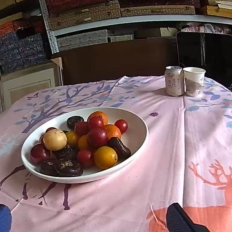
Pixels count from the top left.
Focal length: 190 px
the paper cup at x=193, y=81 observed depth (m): 0.56
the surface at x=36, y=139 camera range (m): 0.41
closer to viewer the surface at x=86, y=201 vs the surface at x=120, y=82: surface at x=86, y=201
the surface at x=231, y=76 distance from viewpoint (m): 1.18
